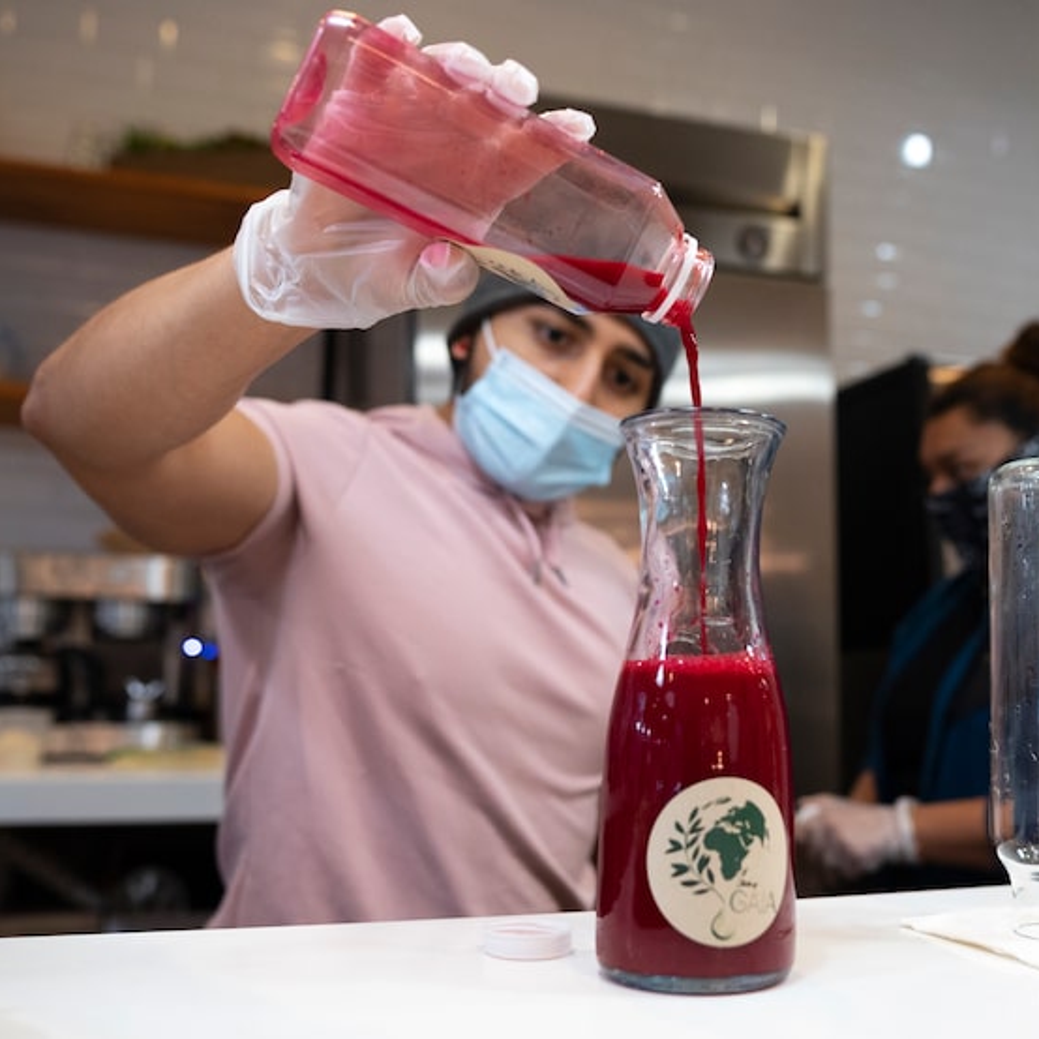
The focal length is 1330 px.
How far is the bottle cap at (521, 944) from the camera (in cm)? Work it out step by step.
Opposite edges: (481, 941), (572, 941)
Real span ≈ 4.7 cm
Span in the image = 572 - 481 = 91 px
Distance from the camera = focal length × real span / span in the image = 1330 × 4.7 / 91 = 68.7 cm
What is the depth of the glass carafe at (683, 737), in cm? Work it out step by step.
Opposite edges: (694, 408), (694, 995)
Real span ≈ 27.6 cm
Span in the image = 995 - 408 = 587 px
Distance from the camera = focal length × real span / span in the image = 1330 × 27.6 / 587 = 62.5 cm
